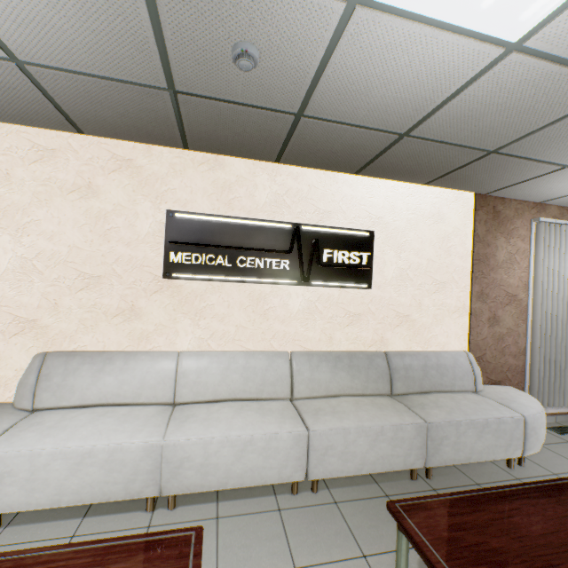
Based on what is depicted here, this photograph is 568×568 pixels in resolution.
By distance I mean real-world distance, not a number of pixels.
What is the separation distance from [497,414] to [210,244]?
3579 mm

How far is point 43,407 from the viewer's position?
2.57m

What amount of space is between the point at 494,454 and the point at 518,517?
154 centimetres

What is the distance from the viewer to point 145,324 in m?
3.05

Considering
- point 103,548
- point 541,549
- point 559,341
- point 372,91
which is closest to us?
point 103,548

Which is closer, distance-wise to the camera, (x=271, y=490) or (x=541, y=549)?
(x=541, y=549)

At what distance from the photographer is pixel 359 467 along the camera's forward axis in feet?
8.58

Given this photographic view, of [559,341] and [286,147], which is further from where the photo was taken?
[559,341]

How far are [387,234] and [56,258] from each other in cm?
376

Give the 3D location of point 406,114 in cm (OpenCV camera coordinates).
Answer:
(99, -137, 230)

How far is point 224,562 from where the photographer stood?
189 centimetres

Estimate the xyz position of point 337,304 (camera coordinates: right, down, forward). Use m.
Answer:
(0.67, 0.26, 3.54)

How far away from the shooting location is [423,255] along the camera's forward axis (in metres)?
3.82

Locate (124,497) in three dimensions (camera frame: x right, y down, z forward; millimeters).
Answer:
(-1227, 1644, 2188)

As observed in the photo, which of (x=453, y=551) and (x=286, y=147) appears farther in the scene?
(x=286, y=147)

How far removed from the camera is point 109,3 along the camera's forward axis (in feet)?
4.90

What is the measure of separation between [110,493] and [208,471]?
2.37ft

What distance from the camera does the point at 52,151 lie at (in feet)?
9.37

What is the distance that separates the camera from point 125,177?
301 cm

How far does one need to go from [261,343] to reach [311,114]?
7.80 ft

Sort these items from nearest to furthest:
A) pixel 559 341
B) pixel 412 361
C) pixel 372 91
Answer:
pixel 372 91 → pixel 412 361 → pixel 559 341

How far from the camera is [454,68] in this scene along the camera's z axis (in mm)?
1811

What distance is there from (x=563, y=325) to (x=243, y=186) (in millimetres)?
5004
